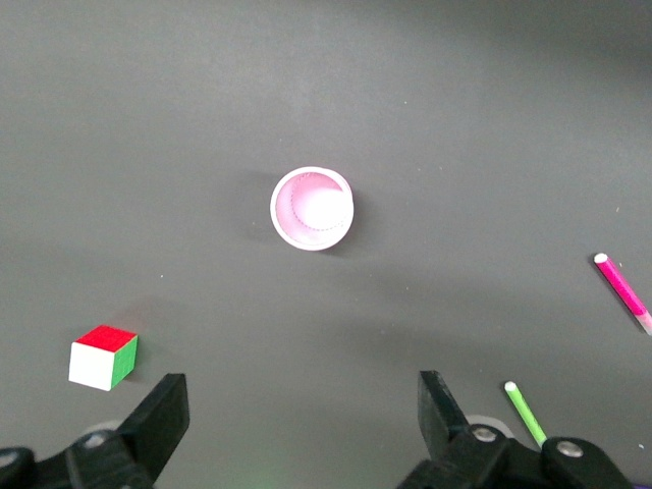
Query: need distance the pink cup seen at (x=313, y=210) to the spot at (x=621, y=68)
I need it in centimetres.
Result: 40.0 centimetres
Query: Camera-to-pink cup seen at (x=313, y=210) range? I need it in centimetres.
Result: 52.0 centimetres, roughly.
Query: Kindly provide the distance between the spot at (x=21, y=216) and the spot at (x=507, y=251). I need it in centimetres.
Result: Close to 67.9 centimetres.
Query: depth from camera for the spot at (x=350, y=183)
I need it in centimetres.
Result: That's 51.2 centimetres.
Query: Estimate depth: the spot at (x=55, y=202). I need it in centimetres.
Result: 55.4 centimetres.
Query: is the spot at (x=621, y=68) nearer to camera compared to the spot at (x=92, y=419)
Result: yes
